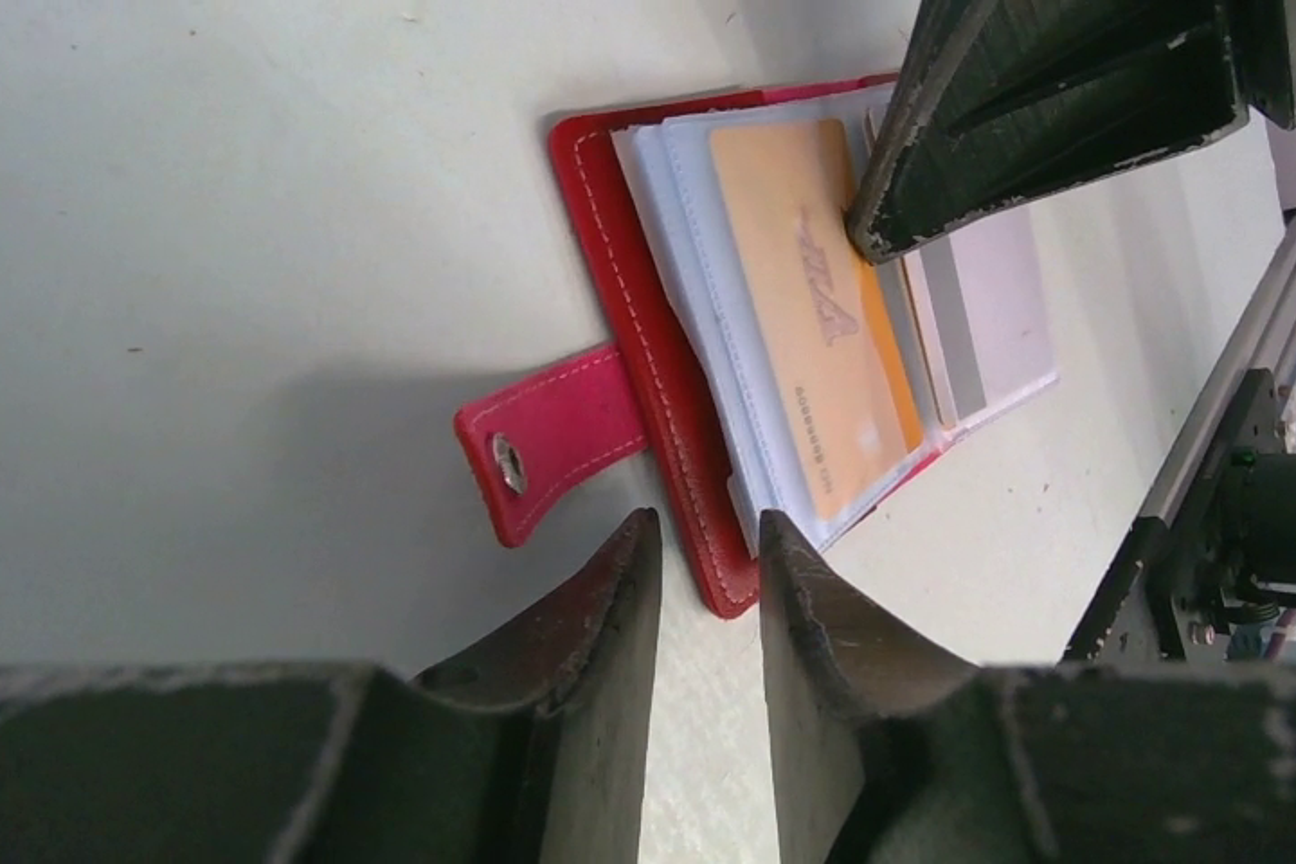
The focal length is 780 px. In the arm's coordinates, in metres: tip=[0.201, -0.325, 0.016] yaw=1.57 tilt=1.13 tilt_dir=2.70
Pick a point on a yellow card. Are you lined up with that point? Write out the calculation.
Yellow card: pixel (782, 162)
Going straight down, the gripper lands at: (681, 526)
Offset right in the picture ≈ 0.023 m
Offset up in the picture ≈ 0.079 m
Picture right, in the arm's axes = (cos(yaw), sin(yaw)) = (cos(1.57), sin(1.57)) = (0.001, 1.000)
Picture up, in the arm's axes = (-sin(yaw), cos(yaw)) = (-1.000, 0.001)
Move = offset right · picture right + offset up · picture up = 0.023 · (0.001, 1.000) + 0.079 · (-1.000, 0.001) = (-0.079, 0.023) m
New position = tip + move = (0.201, -0.325) + (-0.079, 0.023) = (0.122, -0.302) m
Length of the move = √((-0.079)² + 0.023²) = 0.082 m
Lined up (within 0.02 m)? 0.082 ≥ 0.02, so no
